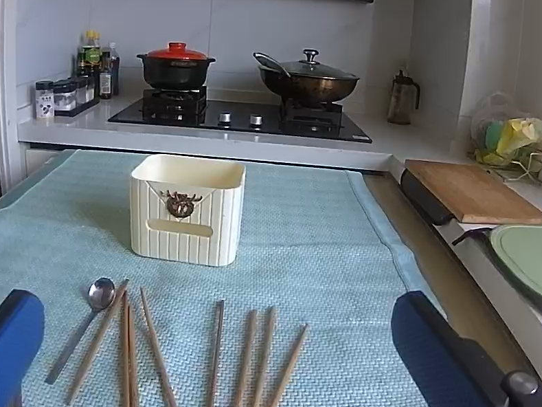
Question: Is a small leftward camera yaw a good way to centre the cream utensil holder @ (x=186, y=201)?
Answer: yes

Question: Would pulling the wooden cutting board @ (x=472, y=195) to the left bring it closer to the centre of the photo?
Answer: yes

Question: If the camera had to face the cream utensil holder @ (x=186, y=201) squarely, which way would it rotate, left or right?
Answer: left

